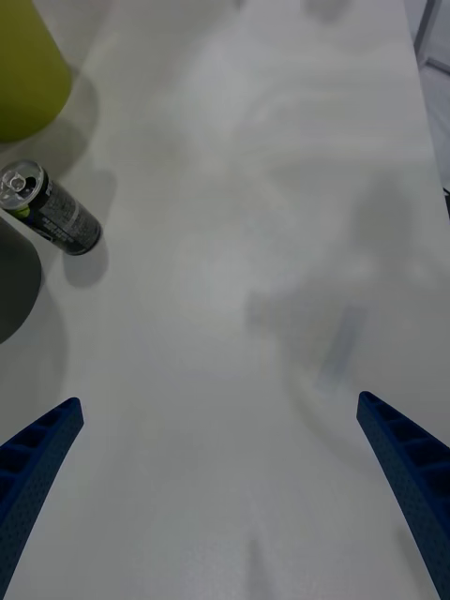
Please give distance of the surface at (193, 500) from the surface at (292, 283). [millimeters] Tell me briefly.
Answer: Around 212 mm.
Need the closer of the surface at (370, 137) and the surface at (284, 14) to the camera. Answer in a sentence.
Answer: It's the surface at (370, 137).
Give the pixel coordinates of a green bin.
Answer: (28, 76)
Could you check if the can @ (48, 208) is closer to the camera than 200 mm?
Answer: No.
